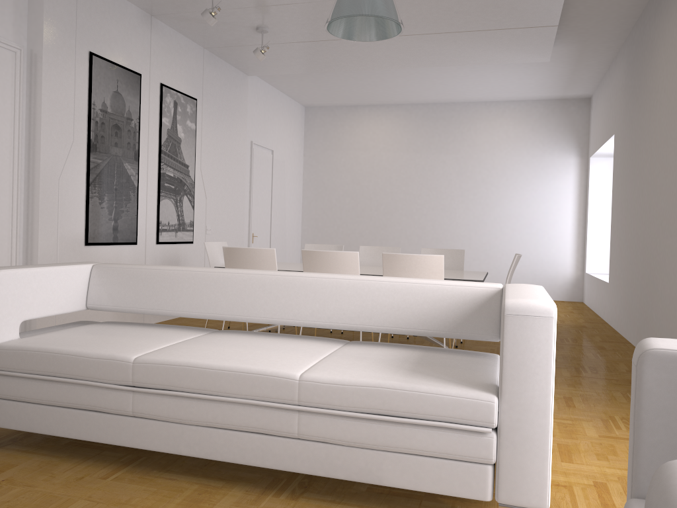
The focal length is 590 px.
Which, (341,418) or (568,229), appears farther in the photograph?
(568,229)

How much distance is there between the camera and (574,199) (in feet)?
33.2

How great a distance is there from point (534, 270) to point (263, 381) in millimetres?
8835

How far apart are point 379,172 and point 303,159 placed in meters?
1.55

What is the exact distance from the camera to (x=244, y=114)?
8516mm

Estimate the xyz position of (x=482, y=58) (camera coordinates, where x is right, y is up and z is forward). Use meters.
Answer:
(1.83, 2.32, 7.41)

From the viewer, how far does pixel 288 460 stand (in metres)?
2.31

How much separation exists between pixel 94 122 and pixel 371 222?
253 inches

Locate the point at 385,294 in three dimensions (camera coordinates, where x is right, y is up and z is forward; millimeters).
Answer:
(229, -256, 2836)

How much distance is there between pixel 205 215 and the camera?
7541 mm

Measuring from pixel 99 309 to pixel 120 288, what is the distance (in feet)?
0.61

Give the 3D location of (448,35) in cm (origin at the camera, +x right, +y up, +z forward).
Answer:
(124, 232, 659)

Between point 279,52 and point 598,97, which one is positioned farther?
point 598,97

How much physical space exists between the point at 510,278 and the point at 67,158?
3996mm

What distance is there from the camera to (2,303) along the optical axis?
2.75m

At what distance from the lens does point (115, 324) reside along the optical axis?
328 cm

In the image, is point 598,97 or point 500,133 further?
point 500,133

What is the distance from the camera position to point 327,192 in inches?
447

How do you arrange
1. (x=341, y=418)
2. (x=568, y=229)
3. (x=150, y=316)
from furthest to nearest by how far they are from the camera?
(x=568, y=229), (x=150, y=316), (x=341, y=418)

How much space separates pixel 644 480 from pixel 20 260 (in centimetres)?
490

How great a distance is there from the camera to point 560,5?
18.5 ft

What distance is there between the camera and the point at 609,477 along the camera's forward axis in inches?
105

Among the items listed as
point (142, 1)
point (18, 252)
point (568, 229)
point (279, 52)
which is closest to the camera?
point (18, 252)
